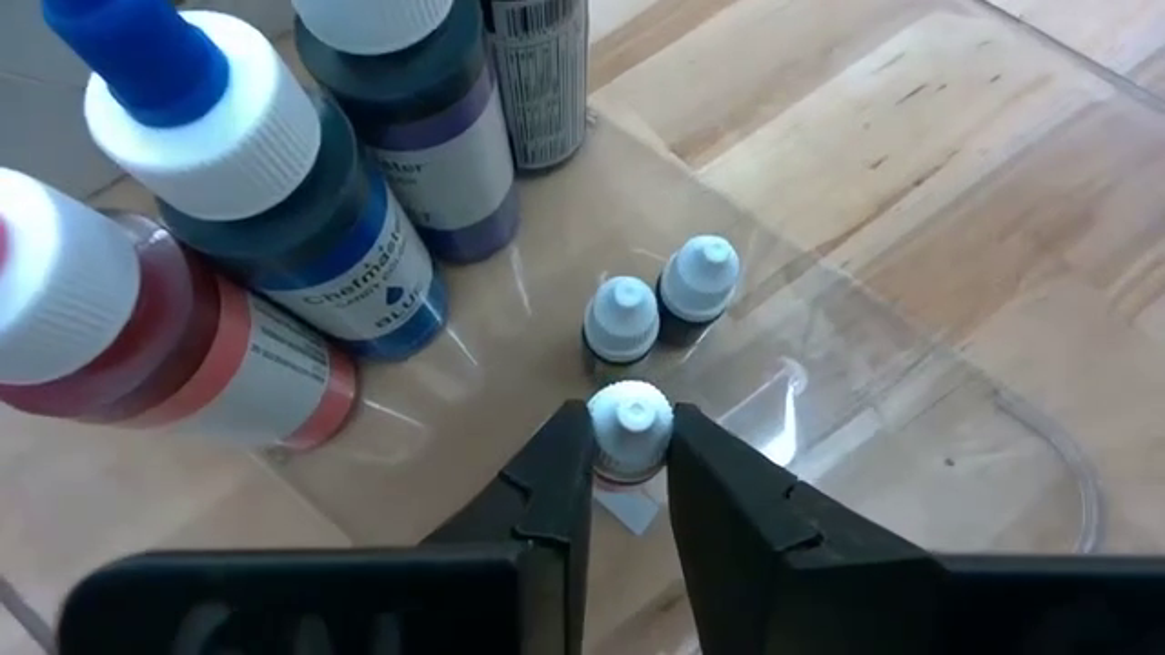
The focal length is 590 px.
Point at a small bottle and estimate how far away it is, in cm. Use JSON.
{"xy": [632, 433], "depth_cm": 9.5}
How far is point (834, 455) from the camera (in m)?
0.166
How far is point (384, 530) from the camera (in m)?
0.159
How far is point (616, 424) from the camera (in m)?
0.096
